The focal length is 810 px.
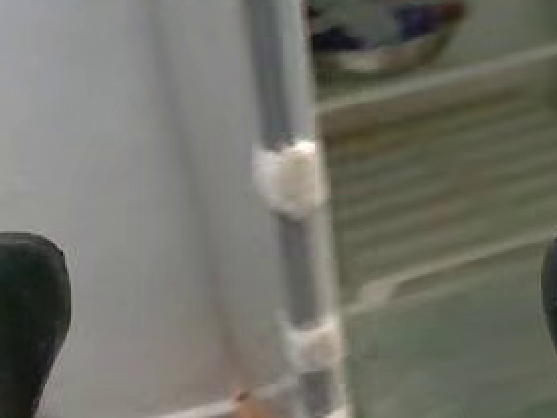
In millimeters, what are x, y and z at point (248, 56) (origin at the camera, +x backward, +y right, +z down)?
(-427, -16, -80)

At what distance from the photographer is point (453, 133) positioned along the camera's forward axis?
835 millimetres

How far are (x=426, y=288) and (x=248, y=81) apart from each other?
269 mm

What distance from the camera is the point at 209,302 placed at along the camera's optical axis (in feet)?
3.322

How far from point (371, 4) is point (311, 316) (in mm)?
245

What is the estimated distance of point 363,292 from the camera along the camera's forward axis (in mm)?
619

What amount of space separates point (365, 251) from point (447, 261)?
0.067 m

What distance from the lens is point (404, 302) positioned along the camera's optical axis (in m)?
0.633

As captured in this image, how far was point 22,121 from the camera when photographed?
2.858 feet

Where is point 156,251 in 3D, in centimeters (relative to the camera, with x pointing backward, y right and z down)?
(-96.7, -14.9, 5.3)

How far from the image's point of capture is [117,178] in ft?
3.016

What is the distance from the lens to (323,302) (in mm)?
512

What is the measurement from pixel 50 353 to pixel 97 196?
0.845 metres

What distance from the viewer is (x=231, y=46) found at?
45.2 centimetres

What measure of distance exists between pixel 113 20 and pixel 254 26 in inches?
18.52

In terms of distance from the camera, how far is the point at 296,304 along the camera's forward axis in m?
0.506

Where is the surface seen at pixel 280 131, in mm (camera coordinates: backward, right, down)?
(-449, 1, -43)
